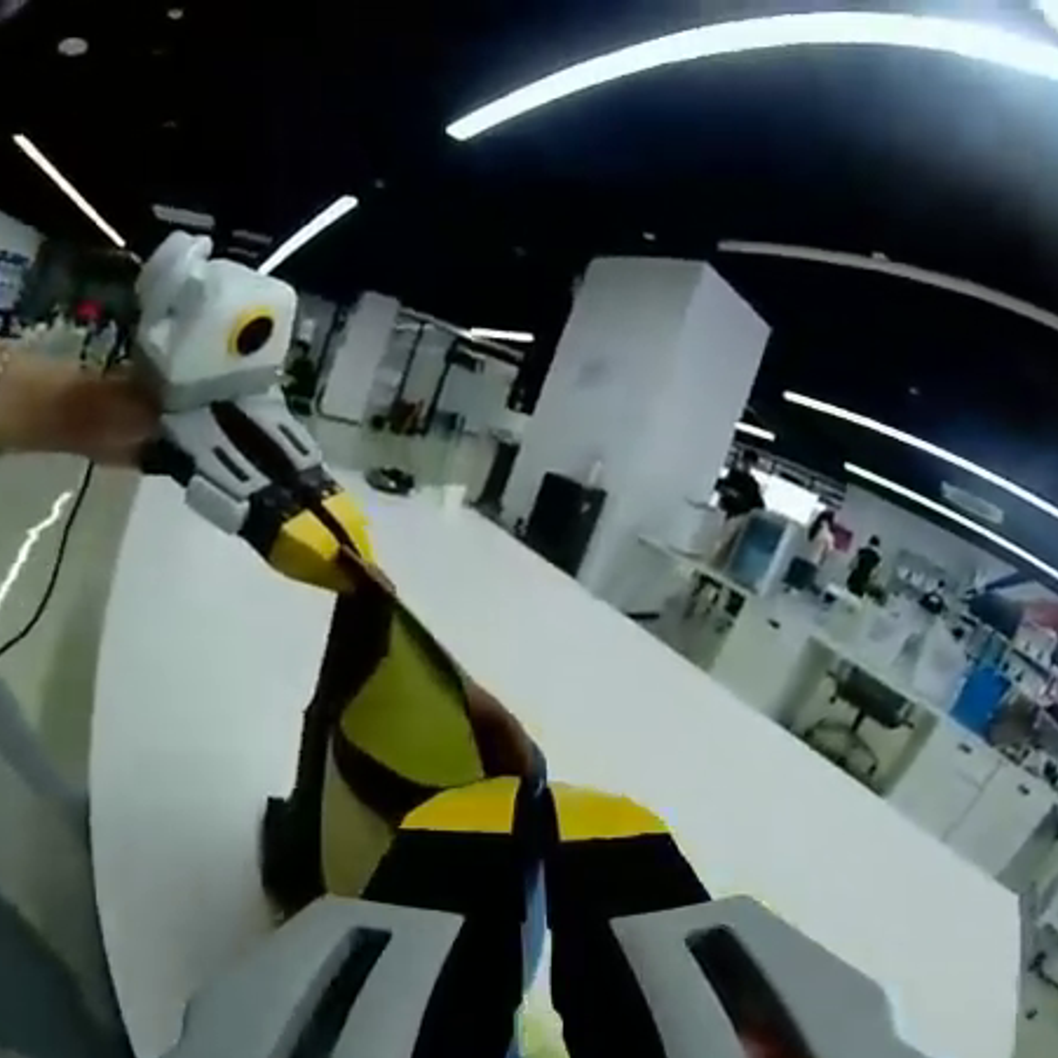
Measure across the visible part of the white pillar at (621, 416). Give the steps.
Physical size ≈ 139.2 cm
Edges: (544, 387), (724, 456)
Apparent size = √((724 - 544)² + (456 - 387)²) = 193 px
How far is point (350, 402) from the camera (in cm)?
594.9
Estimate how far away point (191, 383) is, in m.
0.178
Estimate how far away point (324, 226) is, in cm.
396.5
